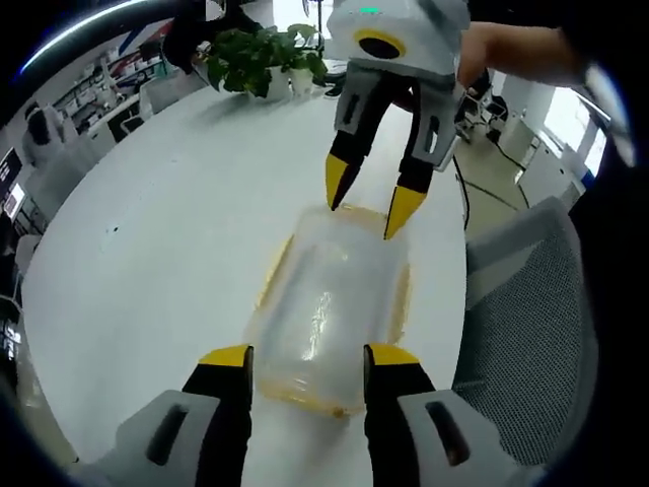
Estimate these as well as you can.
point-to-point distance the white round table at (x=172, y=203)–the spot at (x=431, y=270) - 16.7 in
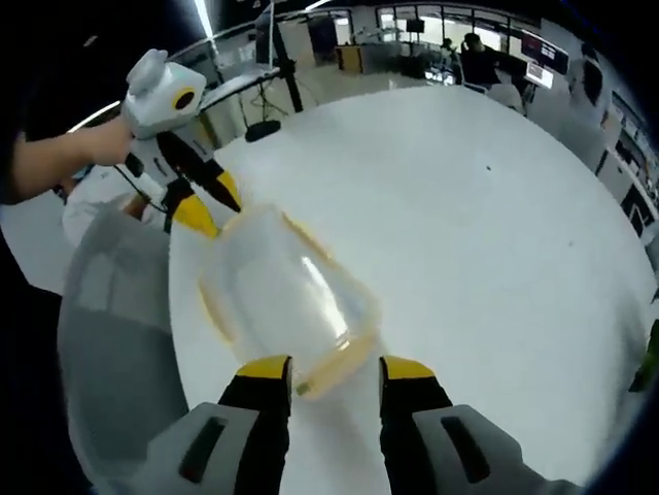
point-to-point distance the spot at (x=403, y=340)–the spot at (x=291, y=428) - 5.7 in
